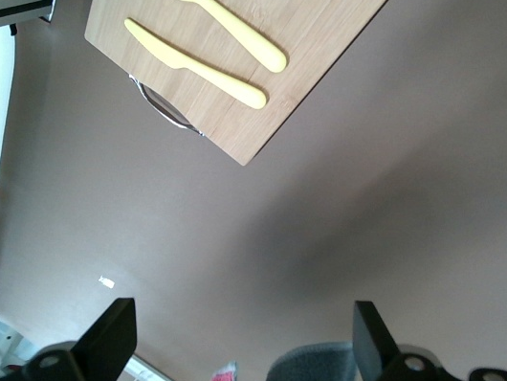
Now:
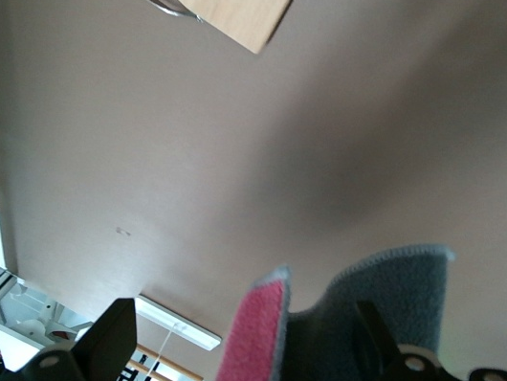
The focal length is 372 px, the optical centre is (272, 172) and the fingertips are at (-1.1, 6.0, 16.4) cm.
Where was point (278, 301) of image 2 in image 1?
out of view
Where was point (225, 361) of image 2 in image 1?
out of view
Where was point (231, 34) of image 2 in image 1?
[225, 149]
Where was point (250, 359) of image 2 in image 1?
out of view
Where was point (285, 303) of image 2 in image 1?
out of view
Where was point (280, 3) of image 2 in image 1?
[265, 136]
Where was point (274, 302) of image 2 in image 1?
out of view
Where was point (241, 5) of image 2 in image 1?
[235, 132]
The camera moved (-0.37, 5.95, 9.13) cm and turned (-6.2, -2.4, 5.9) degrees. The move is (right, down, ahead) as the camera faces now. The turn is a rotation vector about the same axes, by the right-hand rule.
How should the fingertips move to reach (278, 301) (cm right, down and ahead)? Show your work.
In image 1: out of view, so can't triangulate
Depth ≈ 16.6 cm
Right of the camera = (x − centre x) × depth / focal length = (278 − 272) × 16.6 / 372 = 0.3 cm
Down from the camera = (y − centre y) × depth / focal length = (301 − 172) × 16.6 / 372 = 5.8 cm
Offset = (right, down, depth) − fingertips = (0.3, 5.8, 16.6) − (-1.1, 6.0, 16.4) = (1.4, -0.2, 0.2) cm
Is that point where the fingertips would close? yes
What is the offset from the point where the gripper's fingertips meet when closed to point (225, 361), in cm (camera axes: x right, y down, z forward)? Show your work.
In image 1: out of view, so can't triangulate
Depth ≈ 15.4 cm
Right of the camera = (x − centre x) × depth / focal length = (225 − 272) × 15.4 / 372 = -1.9 cm
Down from the camera = (y − centre y) × depth / focal length = (361 − 172) × 15.4 / 372 = 7.8 cm
Offset = (right, down, depth) − fingertips = (-1.9, 7.8, 15.4) − (-1.1, 6.0, 16.4) = (-0.8, 1.8, -1.0) cm
Is that point where the fingertips would close? maybe
